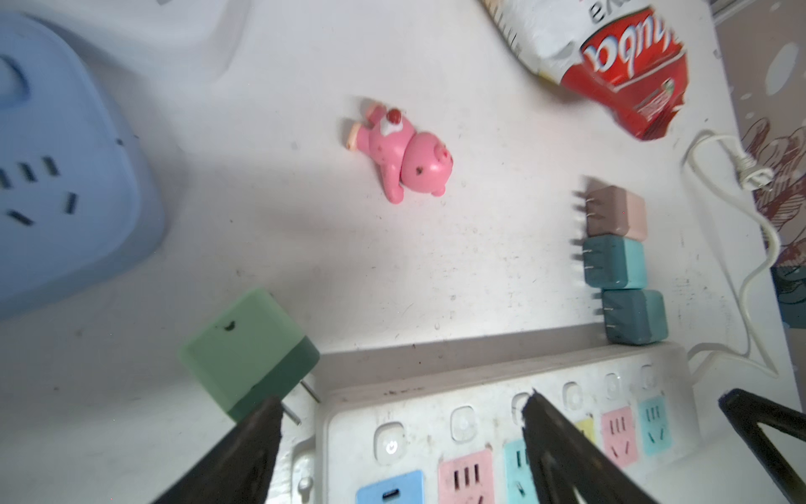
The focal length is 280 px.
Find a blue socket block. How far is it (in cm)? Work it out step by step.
Location: (611, 254)
Endpoints: (584, 262), (644, 261)
Apparent span = √((644 − 584)² + (262 − 261)²) = 60 px
Real span ≈ 4.8 cm
Depth = focal length × real span / apparent span = 280 × 4.8 / 60 = 22.4 cm
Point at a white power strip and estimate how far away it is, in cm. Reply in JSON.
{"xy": [396, 429], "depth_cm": 13.5}
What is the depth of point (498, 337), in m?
0.20
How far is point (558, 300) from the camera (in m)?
0.23
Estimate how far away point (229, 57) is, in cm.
15.8
